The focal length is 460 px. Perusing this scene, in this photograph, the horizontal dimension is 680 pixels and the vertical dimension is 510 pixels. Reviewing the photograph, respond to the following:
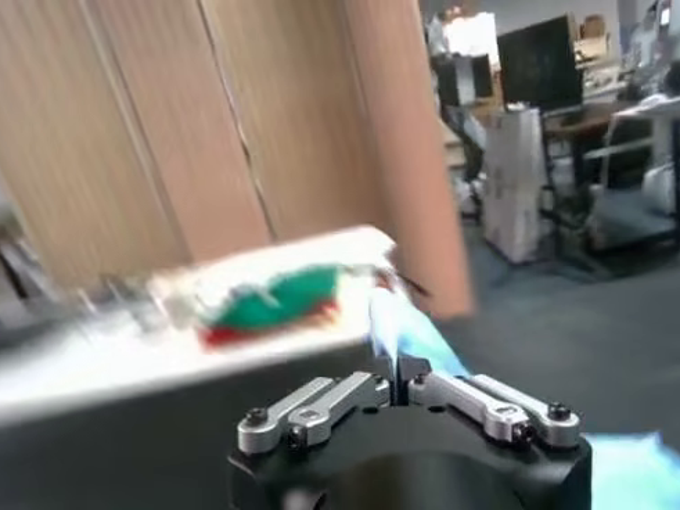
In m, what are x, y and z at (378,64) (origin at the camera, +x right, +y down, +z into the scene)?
(0.126, -0.605, 1.445)

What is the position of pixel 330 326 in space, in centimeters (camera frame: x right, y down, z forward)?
(-0.9, 7.5, 48.1)

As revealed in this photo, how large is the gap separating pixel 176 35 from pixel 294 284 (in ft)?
4.241

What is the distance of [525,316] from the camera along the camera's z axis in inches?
18.41

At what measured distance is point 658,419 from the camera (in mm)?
308

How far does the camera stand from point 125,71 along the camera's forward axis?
154.9cm

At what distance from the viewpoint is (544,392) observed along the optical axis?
1.148 feet

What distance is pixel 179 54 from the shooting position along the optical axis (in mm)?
1540

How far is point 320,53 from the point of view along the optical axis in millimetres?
1635

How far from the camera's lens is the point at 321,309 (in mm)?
517

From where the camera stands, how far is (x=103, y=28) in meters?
1.503

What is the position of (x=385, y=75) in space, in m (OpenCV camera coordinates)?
(0.148, -0.568, 1.440)

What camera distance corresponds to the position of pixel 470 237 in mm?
2584
